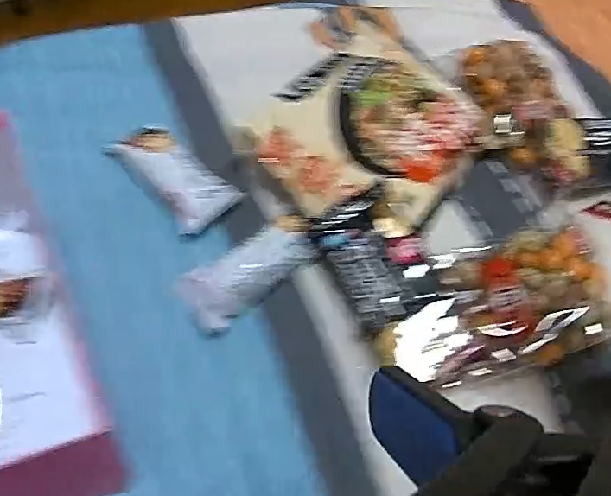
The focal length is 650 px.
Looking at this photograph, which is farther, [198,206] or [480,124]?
[480,124]

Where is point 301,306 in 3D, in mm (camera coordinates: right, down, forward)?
(-2, 36, 405)

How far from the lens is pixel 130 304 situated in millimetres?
394

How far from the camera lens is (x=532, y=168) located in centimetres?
45.5

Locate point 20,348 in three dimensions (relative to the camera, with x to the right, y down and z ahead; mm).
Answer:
(-172, 63, 364)

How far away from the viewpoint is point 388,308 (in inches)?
14.59

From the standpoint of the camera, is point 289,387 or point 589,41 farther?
point 589,41

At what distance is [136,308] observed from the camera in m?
0.393

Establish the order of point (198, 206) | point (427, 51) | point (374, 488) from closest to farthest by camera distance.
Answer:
1. point (374, 488)
2. point (198, 206)
3. point (427, 51)

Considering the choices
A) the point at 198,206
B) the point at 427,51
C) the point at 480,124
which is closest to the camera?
the point at 198,206

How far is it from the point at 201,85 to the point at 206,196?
4.99 inches

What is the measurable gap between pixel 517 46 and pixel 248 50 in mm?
231

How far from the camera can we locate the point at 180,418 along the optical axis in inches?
14.08

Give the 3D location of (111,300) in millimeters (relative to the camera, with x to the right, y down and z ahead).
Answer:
(-122, 33, 394)

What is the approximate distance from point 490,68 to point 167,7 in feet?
3.094

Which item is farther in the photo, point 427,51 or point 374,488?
point 427,51

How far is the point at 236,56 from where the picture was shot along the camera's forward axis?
0.521m

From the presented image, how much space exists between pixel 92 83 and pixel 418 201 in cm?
27.7

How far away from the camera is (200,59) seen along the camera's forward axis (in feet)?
1.694

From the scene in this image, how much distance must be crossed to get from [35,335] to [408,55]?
362 mm

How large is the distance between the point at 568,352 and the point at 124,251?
11.42 inches

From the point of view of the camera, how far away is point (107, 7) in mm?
1225

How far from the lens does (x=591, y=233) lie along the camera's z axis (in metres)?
0.446
